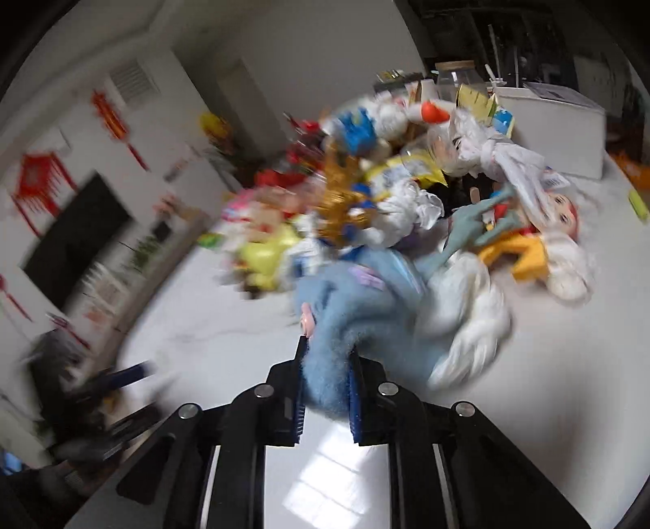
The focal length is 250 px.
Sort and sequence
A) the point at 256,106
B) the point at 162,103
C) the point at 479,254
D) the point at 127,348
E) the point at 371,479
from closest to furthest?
the point at 371,479
the point at 479,254
the point at 127,348
the point at 162,103
the point at 256,106

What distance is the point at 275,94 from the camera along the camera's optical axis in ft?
9.381

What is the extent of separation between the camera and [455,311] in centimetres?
12.6

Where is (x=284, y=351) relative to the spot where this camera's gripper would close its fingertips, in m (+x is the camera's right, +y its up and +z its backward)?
(-0.037, -0.023, -0.079)

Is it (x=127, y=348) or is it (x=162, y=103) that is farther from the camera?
(x=162, y=103)

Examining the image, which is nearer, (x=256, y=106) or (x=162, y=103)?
(x=162, y=103)

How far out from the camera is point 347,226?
0.170m

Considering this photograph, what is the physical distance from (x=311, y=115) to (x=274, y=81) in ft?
2.612

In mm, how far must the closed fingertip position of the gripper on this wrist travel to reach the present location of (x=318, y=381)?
39

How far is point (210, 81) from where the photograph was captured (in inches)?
96.59

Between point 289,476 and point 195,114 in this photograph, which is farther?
point 195,114

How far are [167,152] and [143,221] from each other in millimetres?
780

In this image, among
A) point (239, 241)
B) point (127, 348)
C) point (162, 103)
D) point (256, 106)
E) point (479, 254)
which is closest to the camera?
point (479, 254)

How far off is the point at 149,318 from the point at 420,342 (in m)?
0.466

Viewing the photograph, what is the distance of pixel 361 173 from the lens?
0.237 metres

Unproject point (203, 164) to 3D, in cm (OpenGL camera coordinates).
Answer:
(-140.4, 134.0, -235.6)

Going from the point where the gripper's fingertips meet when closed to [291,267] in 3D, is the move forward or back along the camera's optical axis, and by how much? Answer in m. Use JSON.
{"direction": "forward", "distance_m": 0.081}

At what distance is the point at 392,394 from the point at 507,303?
135 millimetres

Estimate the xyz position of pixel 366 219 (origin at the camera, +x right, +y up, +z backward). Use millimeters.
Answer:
(28, 44, -168)

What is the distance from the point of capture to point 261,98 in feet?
9.873

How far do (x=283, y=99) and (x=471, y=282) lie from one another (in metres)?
3.931

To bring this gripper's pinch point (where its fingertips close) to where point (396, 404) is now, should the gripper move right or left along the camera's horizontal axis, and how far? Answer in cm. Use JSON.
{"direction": "right", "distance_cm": 2.1}

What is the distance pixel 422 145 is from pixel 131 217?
2611 millimetres

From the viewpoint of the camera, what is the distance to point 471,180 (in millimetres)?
178

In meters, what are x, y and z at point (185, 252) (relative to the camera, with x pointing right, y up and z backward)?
(-1.499, 0.312, -2.340)

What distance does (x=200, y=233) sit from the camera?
2458 mm

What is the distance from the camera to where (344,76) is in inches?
92.70
